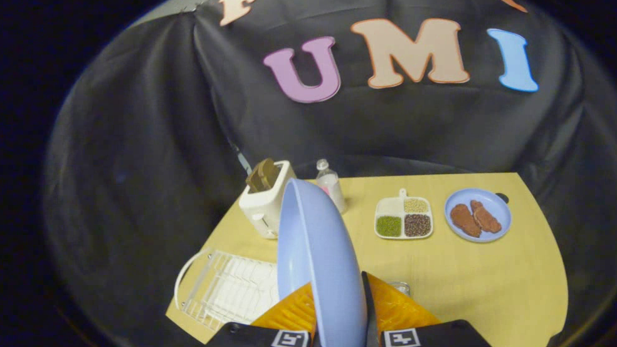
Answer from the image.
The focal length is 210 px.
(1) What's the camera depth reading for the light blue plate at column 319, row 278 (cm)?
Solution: about 7.4cm
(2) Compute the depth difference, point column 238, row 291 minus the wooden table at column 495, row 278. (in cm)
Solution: about 18.4cm
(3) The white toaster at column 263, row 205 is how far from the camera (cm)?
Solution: about 50.9cm
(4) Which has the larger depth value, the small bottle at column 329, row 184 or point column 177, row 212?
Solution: point column 177, row 212
